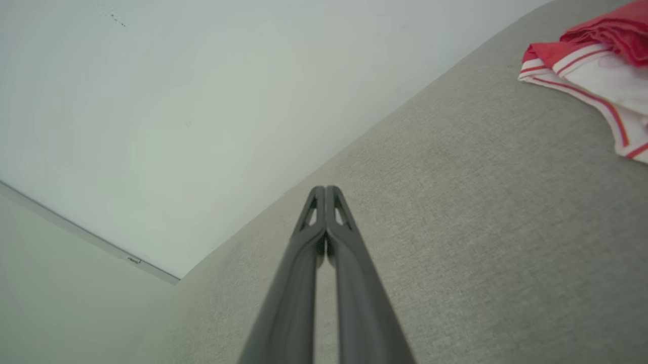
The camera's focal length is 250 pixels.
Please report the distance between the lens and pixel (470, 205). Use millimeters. 205 mm.
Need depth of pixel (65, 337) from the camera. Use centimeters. 70.4 cm.
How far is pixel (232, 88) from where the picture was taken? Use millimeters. 611 mm.
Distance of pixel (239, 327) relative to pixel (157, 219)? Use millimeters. 730 mm.
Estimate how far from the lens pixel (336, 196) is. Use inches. 3.8 in.
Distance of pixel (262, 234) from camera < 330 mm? No.
